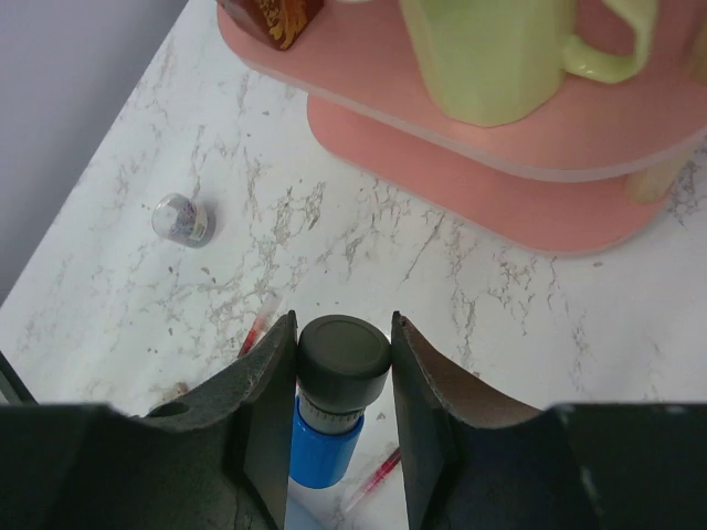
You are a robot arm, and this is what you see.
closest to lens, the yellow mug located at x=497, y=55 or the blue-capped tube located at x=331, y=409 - The blue-capped tube.
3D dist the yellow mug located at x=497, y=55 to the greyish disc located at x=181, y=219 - 43.7 centimeters.
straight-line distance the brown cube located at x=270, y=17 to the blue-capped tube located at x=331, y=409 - 27.8 centimeters.
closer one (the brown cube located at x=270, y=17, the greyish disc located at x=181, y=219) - The brown cube.
